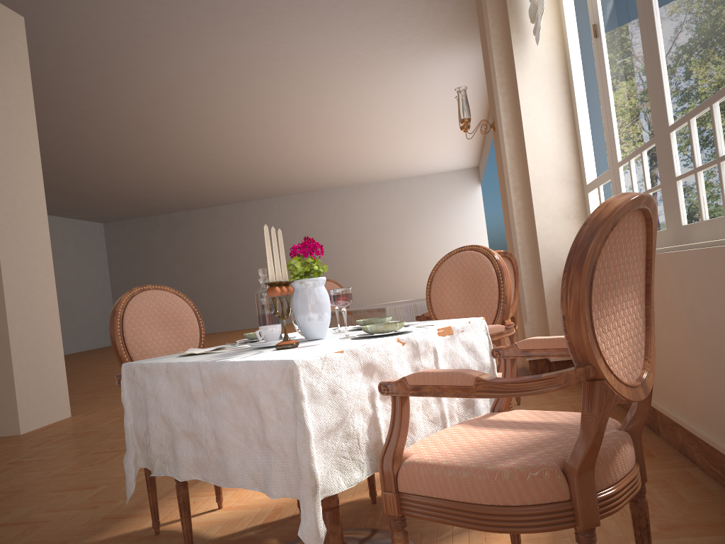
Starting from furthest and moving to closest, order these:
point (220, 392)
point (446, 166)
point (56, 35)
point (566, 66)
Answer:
point (446, 166) > point (56, 35) > point (566, 66) > point (220, 392)

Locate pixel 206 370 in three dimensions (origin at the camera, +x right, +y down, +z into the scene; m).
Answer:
(-0.38, 0.22, 1.55)

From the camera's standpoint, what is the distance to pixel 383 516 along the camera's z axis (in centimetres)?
222

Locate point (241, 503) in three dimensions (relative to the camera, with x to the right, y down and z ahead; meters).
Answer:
(-0.49, 0.91, 2.56)

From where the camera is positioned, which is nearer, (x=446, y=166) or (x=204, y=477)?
(x=204, y=477)

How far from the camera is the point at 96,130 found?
10550 mm

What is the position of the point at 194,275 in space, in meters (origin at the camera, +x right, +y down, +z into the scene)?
(-5.40, -0.14, 20.18)

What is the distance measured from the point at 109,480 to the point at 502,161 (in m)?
3.34

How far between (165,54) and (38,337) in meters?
4.14

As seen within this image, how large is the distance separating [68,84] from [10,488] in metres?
6.63

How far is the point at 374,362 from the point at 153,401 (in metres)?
0.65

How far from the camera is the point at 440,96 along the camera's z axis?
11.1m

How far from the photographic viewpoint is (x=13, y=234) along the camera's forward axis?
5.16m

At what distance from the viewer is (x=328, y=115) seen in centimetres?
1136

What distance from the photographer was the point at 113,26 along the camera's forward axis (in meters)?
6.89

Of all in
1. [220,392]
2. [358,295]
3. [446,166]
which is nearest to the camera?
[220,392]

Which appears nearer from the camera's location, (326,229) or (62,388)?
(62,388)

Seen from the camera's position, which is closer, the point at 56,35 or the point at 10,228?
the point at 10,228

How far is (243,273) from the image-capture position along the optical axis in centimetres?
1993

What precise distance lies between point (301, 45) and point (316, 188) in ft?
35.9

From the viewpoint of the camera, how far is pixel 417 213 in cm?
1909

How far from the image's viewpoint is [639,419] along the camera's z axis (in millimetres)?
1380

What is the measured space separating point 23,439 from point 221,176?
1143cm
